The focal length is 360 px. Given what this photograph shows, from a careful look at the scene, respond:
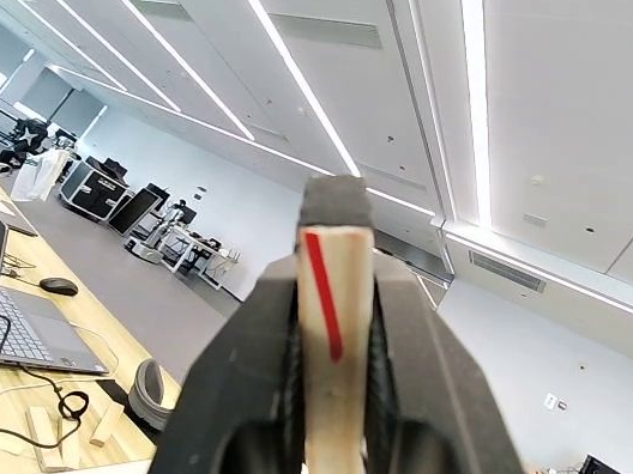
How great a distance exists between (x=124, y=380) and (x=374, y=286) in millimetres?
931

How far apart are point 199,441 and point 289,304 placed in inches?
1.06

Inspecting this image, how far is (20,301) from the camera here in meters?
0.886

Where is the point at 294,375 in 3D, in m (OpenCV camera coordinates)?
(-0.004, 0.024, 0.062)

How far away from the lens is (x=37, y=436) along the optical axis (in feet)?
1.774

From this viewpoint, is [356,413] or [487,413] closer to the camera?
[487,413]

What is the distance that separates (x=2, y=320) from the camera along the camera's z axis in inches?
29.87

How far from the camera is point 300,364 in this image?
6.6 cm

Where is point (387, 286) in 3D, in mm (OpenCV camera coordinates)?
(14, 10, 71)

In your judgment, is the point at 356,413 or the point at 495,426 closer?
the point at 495,426

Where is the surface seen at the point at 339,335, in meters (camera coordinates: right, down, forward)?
(0.004, 0.018, 0.066)

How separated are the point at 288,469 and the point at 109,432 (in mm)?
725

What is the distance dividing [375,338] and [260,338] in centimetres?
2.1

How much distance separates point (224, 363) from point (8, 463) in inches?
24.79

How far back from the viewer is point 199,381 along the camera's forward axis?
0.058m

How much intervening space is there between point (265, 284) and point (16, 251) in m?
1.453

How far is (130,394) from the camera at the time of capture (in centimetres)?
74.9

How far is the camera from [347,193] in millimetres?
74

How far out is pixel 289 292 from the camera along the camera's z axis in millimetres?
72

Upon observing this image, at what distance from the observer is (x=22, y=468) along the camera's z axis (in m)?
0.482
